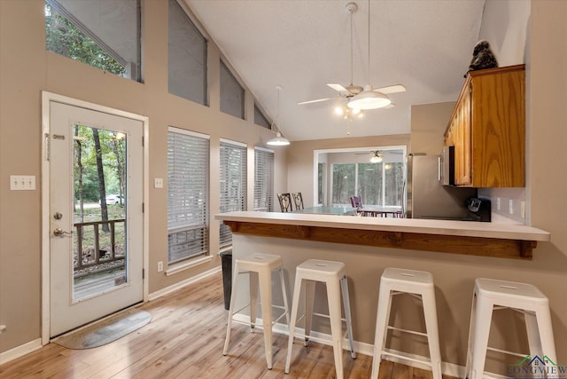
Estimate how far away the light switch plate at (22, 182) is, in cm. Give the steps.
Opposite edges: (9, 182), (36, 182)
True size ≈ 21.0 cm
Size in the image = 36 - 9 = 27 px
Focal length ≈ 290 px
Depth = focal length × true size / size in the image = 290 × 21.0 / 27 = 225.6 cm
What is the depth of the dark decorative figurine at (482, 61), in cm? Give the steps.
Opposite edges: (463, 75), (498, 64)
True size ≈ 26.8 cm
Size in the image = √((498 - 463)² + (75 - 64)²) = 37 px
Depth = focal length × true size / size in the image = 290 × 26.8 / 37 = 210.1 cm
